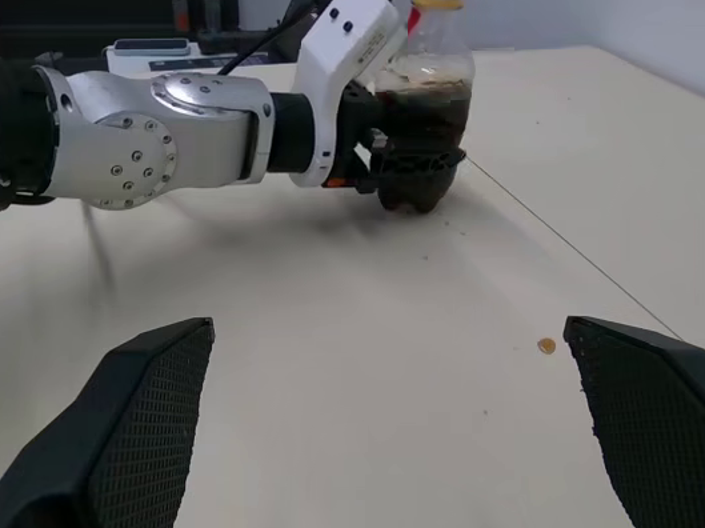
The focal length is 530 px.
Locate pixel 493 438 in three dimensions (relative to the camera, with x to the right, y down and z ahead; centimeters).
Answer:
(6.9, 8.6, 25.7)

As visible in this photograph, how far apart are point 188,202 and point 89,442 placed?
1.162 ft

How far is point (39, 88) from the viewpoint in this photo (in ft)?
0.786

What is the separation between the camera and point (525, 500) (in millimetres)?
233

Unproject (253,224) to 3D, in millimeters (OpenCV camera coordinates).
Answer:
(-71, -29, 379)

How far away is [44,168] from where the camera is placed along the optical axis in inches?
9.58

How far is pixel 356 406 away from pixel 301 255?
12.6 cm

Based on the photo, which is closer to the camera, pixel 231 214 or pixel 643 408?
pixel 643 408

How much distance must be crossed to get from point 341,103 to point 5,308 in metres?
0.232

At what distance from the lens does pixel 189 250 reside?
0.350 metres

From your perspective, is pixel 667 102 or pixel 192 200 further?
pixel 667 102

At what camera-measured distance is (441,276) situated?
13.96 inches

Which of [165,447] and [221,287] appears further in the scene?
[221,287]

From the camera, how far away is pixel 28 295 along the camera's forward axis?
0.306 metres

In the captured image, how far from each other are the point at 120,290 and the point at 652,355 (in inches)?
11.87

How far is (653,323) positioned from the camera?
0.335m

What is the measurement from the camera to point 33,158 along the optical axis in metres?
0.239
